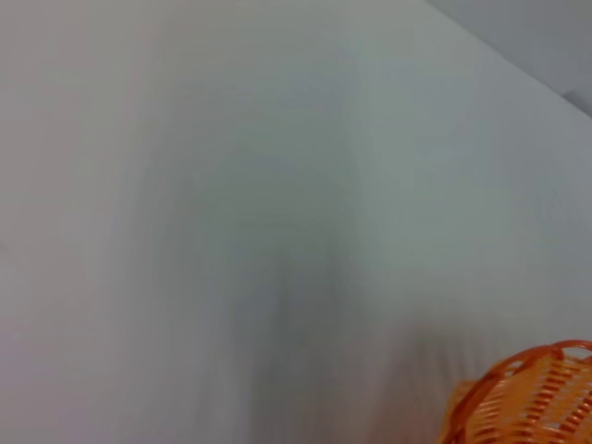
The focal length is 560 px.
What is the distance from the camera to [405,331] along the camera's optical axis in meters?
0.251

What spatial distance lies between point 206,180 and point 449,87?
204mm

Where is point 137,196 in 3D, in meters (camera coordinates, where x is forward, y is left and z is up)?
(0.188, 0.051, 0.009)

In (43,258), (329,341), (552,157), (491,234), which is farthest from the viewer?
(552,157)

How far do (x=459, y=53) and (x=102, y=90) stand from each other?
0.859 feet

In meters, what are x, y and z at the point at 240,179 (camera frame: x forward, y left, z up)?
(0.219, 0.019, 0.018)

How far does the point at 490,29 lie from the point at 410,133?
0.487 feet

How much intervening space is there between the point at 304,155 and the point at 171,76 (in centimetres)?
6.6

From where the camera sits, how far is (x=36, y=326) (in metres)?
0.155

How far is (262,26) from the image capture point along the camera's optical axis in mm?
257

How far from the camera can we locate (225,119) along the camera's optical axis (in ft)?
0.735

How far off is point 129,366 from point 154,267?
0.032 meters

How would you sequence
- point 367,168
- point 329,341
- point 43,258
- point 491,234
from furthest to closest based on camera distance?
point 491,234
point 367,168
point 329,341
point 43,258

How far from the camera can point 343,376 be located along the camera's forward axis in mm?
220

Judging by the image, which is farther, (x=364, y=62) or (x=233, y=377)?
(x=364, y=62)

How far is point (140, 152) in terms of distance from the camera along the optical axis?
0.195m

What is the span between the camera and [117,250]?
177mm

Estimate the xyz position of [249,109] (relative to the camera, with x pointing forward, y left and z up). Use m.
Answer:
(0.235, 0.017, 0.048)

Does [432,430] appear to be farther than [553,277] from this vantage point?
No

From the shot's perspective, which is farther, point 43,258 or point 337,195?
point 337,195

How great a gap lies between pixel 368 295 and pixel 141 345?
0.106 metres

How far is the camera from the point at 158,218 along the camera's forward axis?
190 millimetres

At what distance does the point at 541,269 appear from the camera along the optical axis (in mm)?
349
